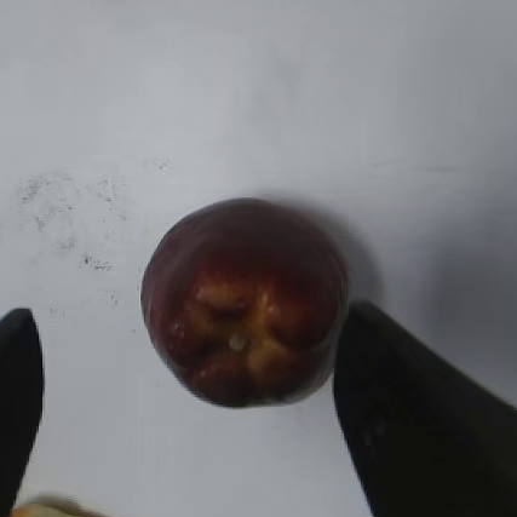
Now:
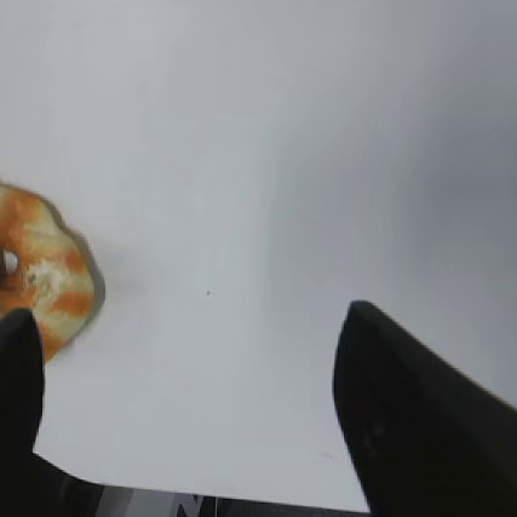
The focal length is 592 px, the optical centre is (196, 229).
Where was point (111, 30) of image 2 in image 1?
hidden
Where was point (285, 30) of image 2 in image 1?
hidden
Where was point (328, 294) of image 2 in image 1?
out of view
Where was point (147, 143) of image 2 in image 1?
[244, 475]
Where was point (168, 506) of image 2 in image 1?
out of view
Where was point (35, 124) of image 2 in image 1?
[122, 452]
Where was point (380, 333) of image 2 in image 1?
on the gripper
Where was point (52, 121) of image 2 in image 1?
[140, 449]
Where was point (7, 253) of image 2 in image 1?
out of view
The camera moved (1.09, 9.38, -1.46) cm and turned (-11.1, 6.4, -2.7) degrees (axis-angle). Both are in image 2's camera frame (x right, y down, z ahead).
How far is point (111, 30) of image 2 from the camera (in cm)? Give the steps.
In image 1: hidden, so can't triangulate
Depth by eye ≈ 26.6 cm
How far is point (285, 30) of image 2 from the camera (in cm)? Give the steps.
In image 1: hidden, so can't triangulate
Depth by eye ≈ 25.8 cm
